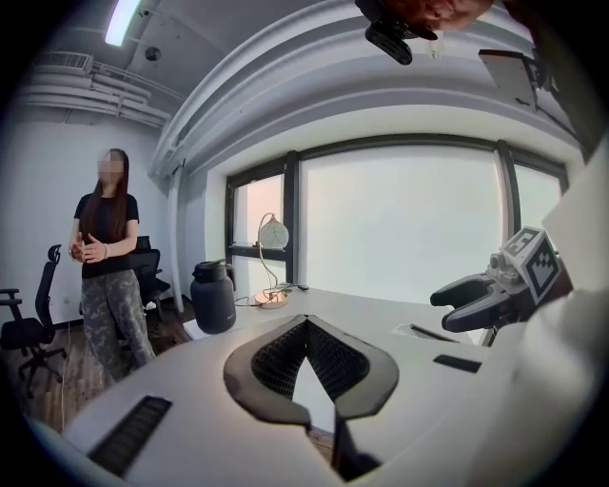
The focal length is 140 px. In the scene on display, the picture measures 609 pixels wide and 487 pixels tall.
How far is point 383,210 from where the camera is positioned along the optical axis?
2.962ft

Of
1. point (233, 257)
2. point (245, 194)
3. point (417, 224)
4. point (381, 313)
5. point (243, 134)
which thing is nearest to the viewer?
point (381, 313)

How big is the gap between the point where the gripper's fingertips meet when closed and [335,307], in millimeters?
535

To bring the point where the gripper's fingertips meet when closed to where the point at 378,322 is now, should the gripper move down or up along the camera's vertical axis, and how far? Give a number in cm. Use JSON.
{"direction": "down", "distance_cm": 23.3}

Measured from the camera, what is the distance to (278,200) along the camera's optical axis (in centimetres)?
129.2

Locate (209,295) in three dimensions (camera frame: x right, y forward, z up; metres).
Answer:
(-0.274, 0.359, -0.147)

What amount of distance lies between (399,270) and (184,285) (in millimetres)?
2747

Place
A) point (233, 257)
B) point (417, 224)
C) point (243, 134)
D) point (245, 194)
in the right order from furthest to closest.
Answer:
point (233, 257)
point (245, 194)
point (243, 134)
point (417, 224)

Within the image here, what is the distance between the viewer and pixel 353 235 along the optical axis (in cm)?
101.8

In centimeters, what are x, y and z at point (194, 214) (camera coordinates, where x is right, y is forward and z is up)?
(-133.7, 148.1, 36.6)

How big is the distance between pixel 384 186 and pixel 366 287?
737mm

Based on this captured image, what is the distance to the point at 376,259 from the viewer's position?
95.1 centimetres

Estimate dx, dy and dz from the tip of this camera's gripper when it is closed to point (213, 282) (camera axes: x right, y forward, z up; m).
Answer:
(-0.280, 0.272, -0.059)

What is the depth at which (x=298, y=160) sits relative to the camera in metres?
1.11

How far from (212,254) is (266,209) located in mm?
796

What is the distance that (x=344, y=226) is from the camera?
1043 mm

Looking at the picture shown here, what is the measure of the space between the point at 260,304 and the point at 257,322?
113mm

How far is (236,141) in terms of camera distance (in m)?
1.09

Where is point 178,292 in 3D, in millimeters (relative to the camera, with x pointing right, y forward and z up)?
(-1735, 1548, -661)

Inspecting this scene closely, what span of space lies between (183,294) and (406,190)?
3.13m

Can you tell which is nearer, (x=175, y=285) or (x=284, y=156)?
(x=284, y=156)

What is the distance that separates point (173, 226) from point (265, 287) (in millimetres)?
1433

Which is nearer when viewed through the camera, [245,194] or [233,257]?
[245,194]

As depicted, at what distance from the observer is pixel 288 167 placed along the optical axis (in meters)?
1.11

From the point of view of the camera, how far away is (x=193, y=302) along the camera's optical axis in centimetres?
35.1

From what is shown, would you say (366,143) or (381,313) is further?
(366,143)

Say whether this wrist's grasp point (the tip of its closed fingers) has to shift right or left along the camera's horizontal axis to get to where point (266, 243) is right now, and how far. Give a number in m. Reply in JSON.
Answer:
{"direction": "left", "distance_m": 0.168}
